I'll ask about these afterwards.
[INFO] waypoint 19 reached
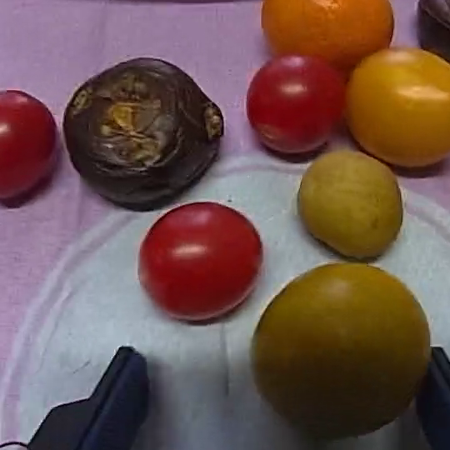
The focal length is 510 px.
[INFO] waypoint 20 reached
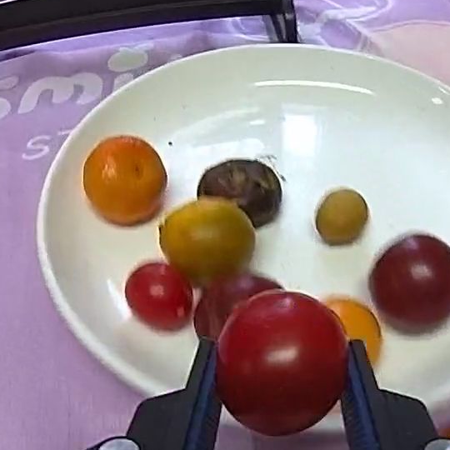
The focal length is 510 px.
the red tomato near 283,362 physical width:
0.028 m.
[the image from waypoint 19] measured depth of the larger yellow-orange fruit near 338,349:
0.095 m.
